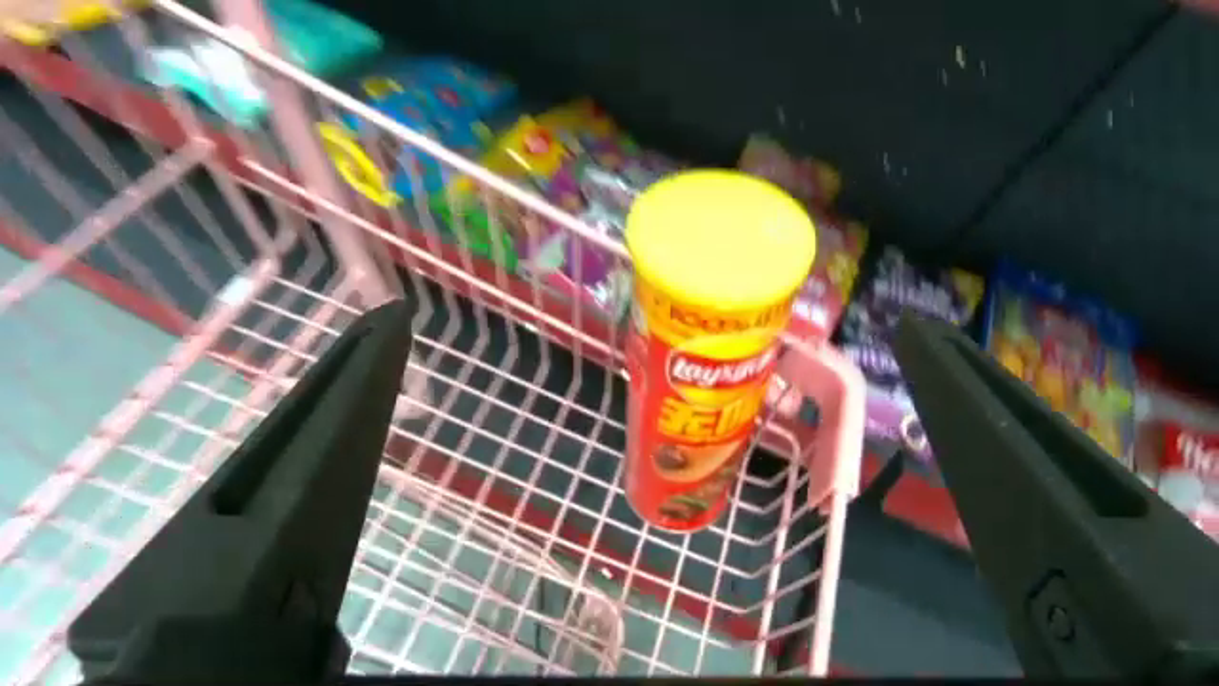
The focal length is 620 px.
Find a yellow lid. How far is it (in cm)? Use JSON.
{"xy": [720, 237], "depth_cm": 22.4}
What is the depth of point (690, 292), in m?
0.21
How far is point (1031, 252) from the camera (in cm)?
64.9
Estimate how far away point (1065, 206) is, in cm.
60.3
